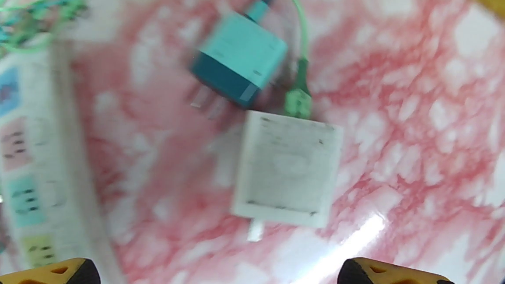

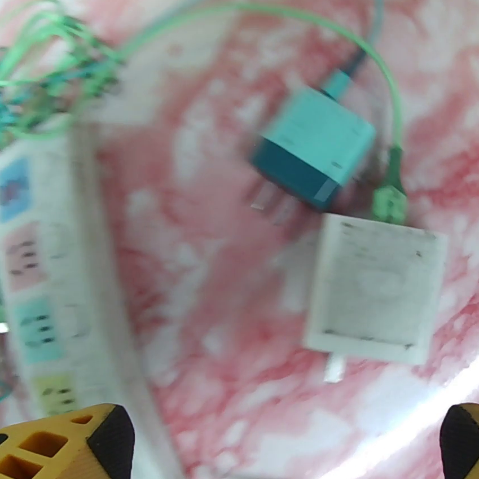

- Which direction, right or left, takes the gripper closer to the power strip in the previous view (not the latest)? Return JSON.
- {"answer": "left"}
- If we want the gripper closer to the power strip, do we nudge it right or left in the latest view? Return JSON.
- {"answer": "left"}
